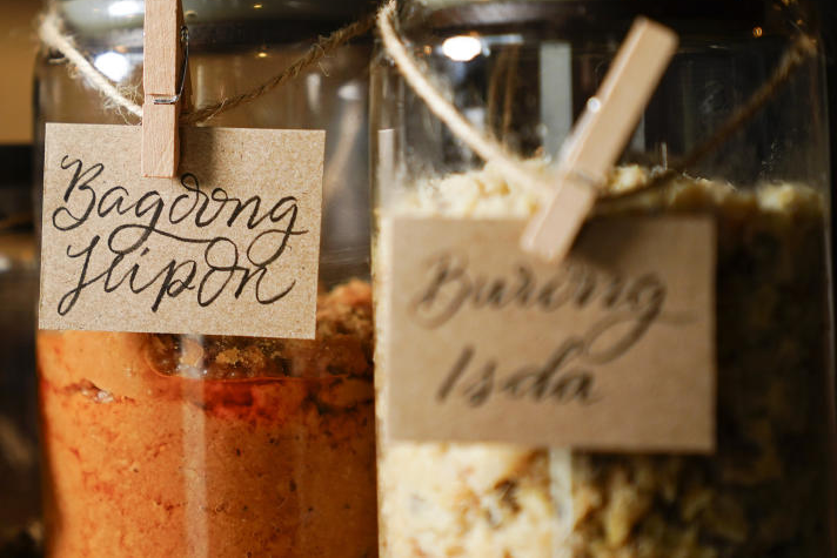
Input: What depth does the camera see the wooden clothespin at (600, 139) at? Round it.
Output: 48 centimeters
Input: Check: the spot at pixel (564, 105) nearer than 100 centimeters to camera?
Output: yes
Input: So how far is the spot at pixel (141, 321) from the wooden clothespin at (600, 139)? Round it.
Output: 16 centimeters
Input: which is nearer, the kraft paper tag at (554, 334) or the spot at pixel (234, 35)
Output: the kraft paper tag at (554, 334)
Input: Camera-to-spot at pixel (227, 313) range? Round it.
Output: 54 centimeters
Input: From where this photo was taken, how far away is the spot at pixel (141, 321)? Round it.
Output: 55 centimeters
